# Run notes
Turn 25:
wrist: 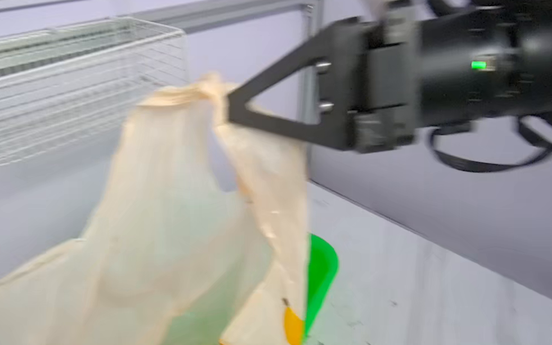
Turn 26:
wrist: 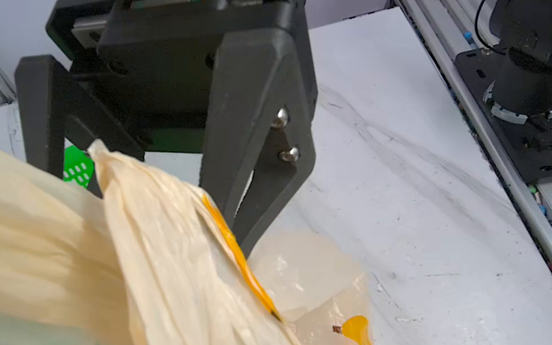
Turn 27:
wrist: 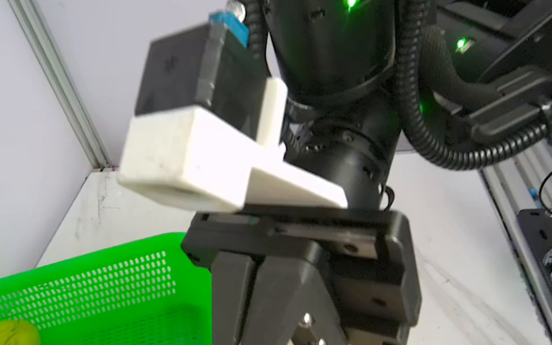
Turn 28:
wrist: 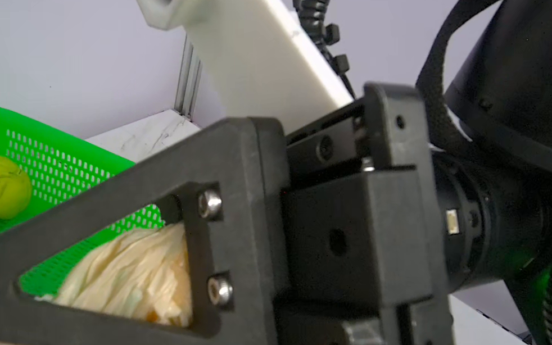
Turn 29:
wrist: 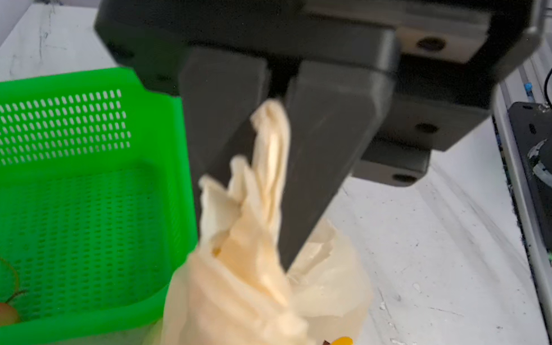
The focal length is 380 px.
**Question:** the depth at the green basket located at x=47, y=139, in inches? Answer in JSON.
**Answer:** {"result_in": 15.9}

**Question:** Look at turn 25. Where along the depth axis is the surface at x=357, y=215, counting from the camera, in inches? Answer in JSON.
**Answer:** {"result_in": 32.8}

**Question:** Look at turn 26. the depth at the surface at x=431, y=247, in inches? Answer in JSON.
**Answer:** {"result_in": 15.6}

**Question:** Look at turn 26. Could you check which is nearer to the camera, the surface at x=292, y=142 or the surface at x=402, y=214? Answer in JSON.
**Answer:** {"result": "surface at x=292, y=142"}

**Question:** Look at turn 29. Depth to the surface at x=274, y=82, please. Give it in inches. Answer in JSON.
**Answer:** {"result_in": 4.0}

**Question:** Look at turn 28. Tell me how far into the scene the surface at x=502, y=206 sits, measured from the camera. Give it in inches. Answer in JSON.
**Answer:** {"result_in": 5.7}

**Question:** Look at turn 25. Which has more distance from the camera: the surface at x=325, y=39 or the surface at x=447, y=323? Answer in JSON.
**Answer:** {"result": "surface at x=447, y=323"}

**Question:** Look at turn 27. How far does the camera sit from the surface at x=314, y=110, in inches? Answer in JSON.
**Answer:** {"result_in": 8.1}

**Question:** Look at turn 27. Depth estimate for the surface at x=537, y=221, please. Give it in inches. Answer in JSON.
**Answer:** {"result_in": 21.9}

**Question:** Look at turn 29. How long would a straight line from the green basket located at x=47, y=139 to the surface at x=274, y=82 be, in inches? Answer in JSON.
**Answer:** {"result_in": 15.6}

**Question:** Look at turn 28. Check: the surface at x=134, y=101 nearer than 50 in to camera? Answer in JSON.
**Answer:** {"result": true}

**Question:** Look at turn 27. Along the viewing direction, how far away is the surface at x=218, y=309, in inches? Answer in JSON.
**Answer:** {"result_in": 6.0}

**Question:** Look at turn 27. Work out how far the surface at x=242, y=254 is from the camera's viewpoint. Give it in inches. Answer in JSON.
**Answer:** {"result_in": 6.4}

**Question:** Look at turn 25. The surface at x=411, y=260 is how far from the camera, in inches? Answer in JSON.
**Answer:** {"result_in": 28.3}

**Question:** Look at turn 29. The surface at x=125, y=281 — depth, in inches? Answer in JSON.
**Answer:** {"result_in": 13.8}

